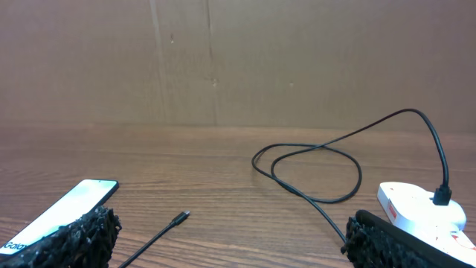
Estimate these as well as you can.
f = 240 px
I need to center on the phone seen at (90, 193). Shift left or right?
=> left
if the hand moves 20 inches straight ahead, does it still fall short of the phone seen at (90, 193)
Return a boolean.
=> False
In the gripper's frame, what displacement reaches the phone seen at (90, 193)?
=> Left by 9.8 inches; down by 7.5 inches; forward by 10.0 inches
